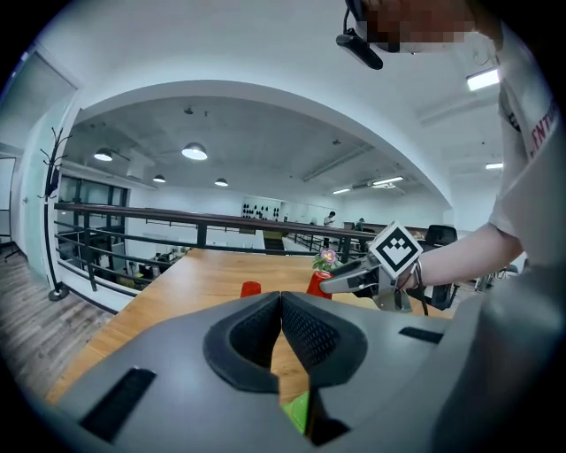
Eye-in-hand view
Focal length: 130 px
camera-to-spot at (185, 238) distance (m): 5.00
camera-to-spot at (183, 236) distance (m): 4.98
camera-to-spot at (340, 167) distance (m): 4.44
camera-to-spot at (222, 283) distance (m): 0.43
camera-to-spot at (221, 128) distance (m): 3.00
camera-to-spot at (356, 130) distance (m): 1.16
